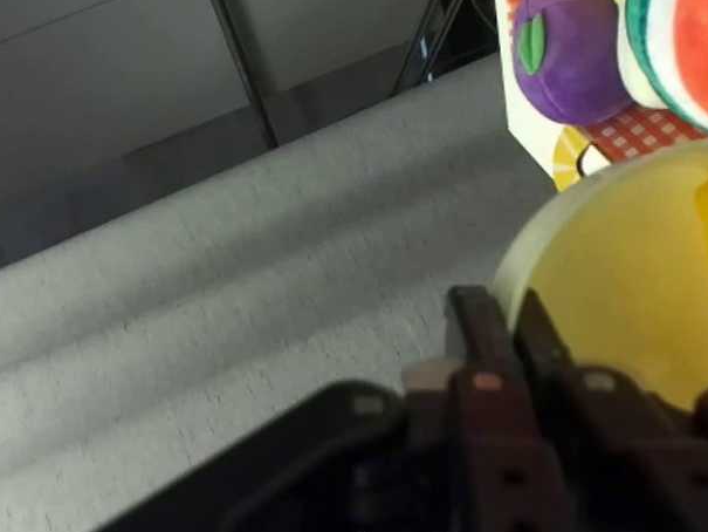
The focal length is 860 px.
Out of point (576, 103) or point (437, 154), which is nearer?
point (576, 103)

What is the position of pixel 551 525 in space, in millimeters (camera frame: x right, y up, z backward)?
(21, -27, -91)

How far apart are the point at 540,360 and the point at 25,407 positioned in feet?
5.53

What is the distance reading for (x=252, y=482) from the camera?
0.341 ft

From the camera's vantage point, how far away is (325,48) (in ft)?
11.07

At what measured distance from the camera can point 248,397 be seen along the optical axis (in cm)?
160.3

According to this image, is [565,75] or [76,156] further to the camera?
[76,156]

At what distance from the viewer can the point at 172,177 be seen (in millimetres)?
3450

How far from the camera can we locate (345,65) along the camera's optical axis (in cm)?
346.3

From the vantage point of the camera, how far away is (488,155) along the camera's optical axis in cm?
179.9

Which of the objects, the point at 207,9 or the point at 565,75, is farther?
the point at 207,9

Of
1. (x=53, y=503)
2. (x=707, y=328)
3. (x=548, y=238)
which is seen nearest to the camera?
(x=548, y=238)

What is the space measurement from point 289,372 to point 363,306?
0.19 meters

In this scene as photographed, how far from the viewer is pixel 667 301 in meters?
0.20

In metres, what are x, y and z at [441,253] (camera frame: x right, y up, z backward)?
(0.172, 0.025, -1.694)

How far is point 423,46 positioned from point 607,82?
3173mm

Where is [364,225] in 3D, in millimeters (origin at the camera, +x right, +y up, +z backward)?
(21, 84, -1769)

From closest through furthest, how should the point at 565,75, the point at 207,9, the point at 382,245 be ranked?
the point at 565,75 → the point at 382,245 → the point at 207,9

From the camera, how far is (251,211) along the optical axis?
183.9 cm

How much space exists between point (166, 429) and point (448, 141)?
828 millimetres

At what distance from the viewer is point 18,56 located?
9.472ft

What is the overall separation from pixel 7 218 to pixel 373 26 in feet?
5.33

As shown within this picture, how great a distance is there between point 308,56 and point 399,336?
6.623 ft
